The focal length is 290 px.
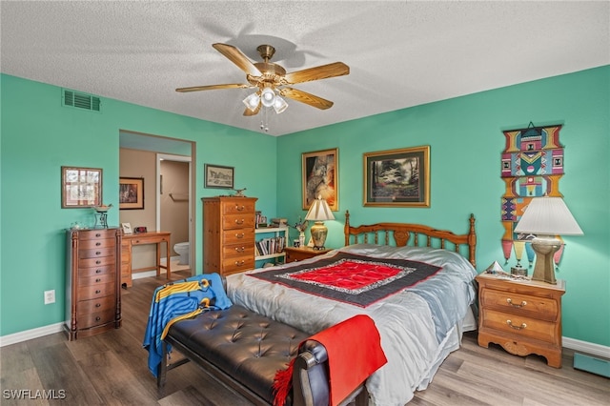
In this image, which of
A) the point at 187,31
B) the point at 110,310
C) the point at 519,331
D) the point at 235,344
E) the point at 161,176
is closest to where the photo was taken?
the point at 235,344

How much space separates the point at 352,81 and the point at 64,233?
340 centimetres

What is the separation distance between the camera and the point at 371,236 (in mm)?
4000

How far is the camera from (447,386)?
207 cm

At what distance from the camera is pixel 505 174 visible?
296 centimetres

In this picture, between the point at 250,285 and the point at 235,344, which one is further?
the point at 250,285

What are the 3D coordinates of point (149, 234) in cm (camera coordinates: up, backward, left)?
(-54, -485, 262)

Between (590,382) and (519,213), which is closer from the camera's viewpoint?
(590,382)

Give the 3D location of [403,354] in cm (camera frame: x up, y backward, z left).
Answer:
(-87, -166, -57)

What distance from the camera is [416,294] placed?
2.11 meters

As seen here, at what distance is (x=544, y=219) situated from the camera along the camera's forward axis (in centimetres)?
238

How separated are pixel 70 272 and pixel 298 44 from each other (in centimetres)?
306

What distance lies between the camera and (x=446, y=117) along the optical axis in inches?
133

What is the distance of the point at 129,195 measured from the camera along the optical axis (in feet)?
17.6

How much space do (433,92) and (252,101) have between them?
2.10m

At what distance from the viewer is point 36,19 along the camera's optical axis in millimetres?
1918

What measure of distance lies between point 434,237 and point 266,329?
242 cm

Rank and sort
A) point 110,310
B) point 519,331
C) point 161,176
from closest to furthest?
1. point 519,331
2. point 110,310
3. point 161,176

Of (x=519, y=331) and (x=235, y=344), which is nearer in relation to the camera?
(x=235, y=344)

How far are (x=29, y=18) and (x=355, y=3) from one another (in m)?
2.14

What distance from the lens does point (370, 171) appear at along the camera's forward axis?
4.04 meters

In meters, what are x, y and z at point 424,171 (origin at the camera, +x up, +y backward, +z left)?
(0.39, -3.54, -1.47)

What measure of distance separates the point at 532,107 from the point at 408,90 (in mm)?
1184
